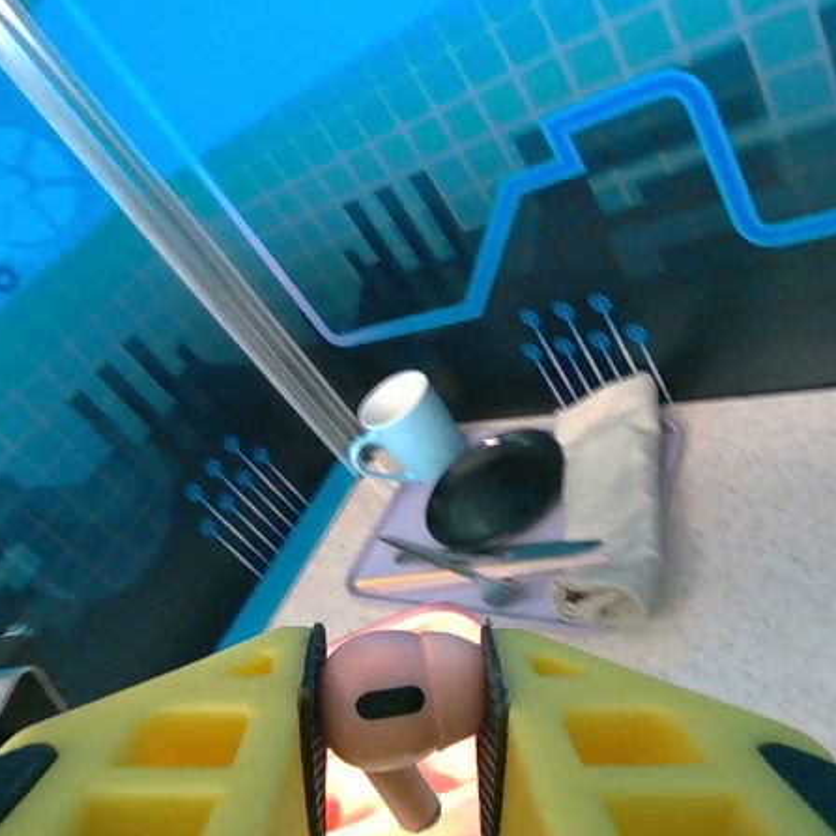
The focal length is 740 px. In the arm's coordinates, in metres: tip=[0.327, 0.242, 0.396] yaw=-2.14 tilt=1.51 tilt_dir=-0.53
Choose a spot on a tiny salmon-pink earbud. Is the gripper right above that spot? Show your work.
Tiny salmon-pink earbud: at (403, 692)
Where the gripper would land: (402, 668)
Offset right in the picture ≈ 0.003 m
Offset up in the picture ≈ -0.009 m
Picture right, in the arm's axes = (cos(yaw), sin(yaw)) = (cos(-2.14), sin(-2.14)) = (-0.539, -0.842)
Picture up, in the arm's axes = (-sin(yaw), cos(yaw)) = (0.842, -0.539)
Move = offset right · picture right + offset up · picture up = 0.003 · (-0.539, -0.842) + (-0.009) · (0.842, -0.539) = (-0.009, 0.002) m
Target = tip + move = (0.327, 0.242) + (-0.009, 0.002) = (0.318, 0.244) m
Length of the move = √((-0.009)² + 0.002²) = 0.009 m
Lined up (within 0.02 m)? 0.009 < 0.02, so yes
